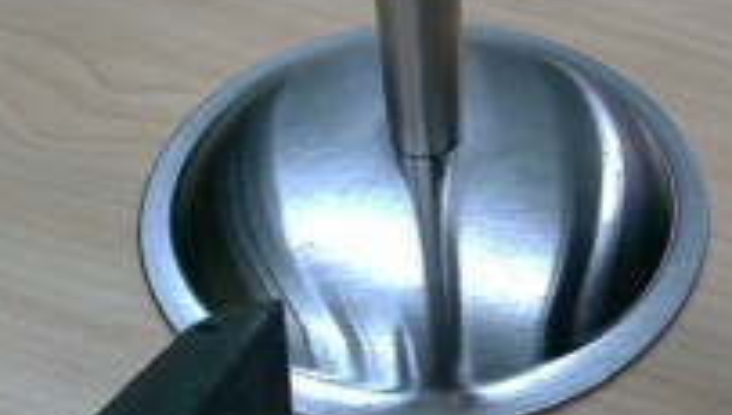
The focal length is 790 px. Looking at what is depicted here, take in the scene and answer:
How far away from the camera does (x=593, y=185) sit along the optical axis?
0.195m

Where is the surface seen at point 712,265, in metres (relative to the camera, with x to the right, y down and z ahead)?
(0.086, 0.014, 0.184)

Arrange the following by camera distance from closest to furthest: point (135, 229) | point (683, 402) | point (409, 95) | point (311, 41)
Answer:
point (683, 402) → point (409, 95) → point (135, 229) → point (311, 41)

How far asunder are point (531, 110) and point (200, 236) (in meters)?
0.093

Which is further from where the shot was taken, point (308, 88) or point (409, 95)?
point (308, 88)

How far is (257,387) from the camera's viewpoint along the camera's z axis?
8.9 cm

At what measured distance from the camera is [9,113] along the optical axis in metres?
0.252

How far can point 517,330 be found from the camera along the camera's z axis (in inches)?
6.75

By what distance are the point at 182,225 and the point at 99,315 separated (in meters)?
0.029

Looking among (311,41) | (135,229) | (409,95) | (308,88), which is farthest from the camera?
(311,41)

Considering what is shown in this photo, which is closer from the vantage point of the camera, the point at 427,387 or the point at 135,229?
the point at 427,387

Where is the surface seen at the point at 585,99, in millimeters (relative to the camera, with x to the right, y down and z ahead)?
(62, -31, 219)

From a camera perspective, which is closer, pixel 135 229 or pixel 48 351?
pixel 48 351

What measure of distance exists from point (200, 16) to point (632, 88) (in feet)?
0.475

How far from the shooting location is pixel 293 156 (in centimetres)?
21.4

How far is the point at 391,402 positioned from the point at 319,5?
0.159m

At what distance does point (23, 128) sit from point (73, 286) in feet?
0.218

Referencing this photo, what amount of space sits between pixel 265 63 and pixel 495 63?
0.070 m

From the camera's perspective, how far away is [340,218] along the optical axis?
0.645 feet

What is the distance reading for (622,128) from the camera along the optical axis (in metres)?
0.210

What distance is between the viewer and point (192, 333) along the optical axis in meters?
0.091

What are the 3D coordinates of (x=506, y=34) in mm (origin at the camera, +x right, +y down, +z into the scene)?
(45, -55, 251)

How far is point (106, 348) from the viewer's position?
18.8 cm
